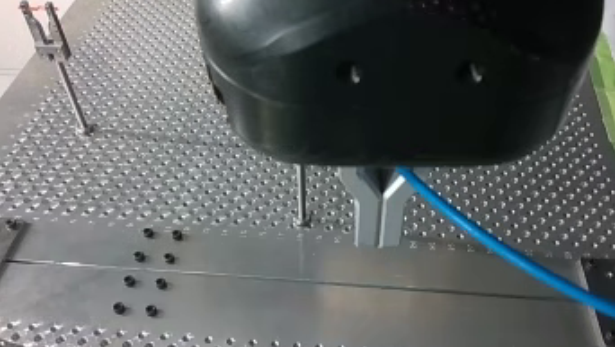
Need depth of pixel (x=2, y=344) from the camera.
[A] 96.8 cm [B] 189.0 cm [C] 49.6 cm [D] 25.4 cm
C
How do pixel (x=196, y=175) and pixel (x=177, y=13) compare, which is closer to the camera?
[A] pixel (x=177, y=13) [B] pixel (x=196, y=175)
B
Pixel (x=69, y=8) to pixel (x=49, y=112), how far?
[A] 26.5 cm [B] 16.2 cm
A
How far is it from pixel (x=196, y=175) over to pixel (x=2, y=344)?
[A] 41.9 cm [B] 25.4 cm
B
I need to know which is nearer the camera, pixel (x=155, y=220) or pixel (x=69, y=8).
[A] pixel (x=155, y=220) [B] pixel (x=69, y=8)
A
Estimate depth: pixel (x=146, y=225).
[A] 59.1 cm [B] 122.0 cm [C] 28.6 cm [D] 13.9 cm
A
